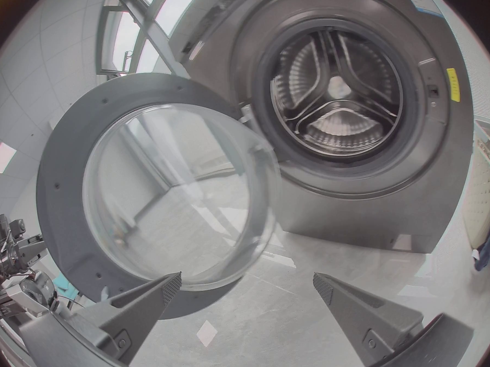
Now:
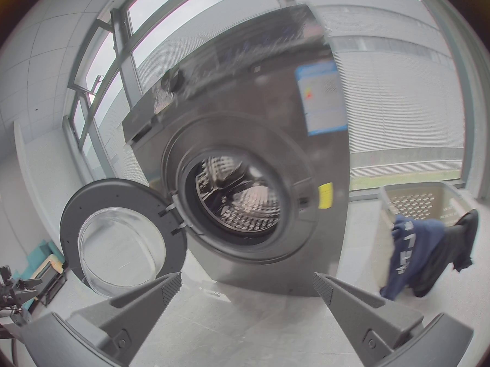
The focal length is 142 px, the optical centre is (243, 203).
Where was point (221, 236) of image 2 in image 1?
[311, 160]
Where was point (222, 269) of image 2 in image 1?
[302, 214]
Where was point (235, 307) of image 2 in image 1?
[315, 263]
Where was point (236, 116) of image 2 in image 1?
out of view
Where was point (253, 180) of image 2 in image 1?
[336, 101]
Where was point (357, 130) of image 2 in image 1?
out of view
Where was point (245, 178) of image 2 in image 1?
[325, 99]
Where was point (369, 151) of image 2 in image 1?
out of view
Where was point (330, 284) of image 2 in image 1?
on the gripper
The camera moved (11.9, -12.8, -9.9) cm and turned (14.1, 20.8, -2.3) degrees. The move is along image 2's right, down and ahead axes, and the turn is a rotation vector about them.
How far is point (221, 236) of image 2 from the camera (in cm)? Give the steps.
In image 1: (311, 160)
Lens distortion: too large to triangulate
Depth by eye ≈ 48.4 cm
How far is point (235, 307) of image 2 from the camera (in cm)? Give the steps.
In image 1: (315, 263)
Lens distortion: too large to triangulate
Depth by eye ≈ 56.0 cm
